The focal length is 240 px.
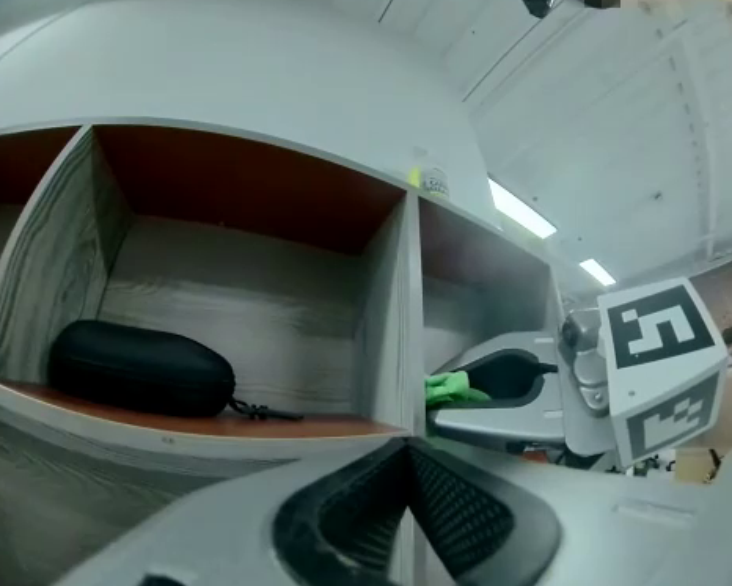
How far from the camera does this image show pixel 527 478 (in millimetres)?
52

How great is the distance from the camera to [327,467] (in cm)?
7.5

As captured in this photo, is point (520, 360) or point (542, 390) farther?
point (520, 360)

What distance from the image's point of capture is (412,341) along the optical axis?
0.533 ft

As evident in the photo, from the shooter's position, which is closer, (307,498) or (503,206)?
(307,498)

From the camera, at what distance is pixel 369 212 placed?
25.0 centimetres

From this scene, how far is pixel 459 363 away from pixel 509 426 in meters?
0.069

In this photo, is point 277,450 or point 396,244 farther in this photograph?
point 396,244

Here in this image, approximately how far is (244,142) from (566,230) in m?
3.136

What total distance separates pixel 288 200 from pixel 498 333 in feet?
1.214

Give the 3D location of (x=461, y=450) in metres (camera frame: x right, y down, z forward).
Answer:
(0.040, 0.067, 0.082)

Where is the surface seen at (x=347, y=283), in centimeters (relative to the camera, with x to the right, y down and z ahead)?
(-2.3, -1.2, 30.7)

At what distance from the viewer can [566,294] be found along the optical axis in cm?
326.2

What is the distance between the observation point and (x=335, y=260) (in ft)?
1.029

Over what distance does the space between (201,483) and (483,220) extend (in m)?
0.399

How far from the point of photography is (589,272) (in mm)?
2713

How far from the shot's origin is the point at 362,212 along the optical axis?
0.818 ft

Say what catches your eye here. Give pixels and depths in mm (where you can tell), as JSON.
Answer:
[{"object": "divider", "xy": [398, 319], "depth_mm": 185}, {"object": "cloth", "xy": [454, 390], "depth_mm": 151}, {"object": "black case", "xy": [143, 366]}]
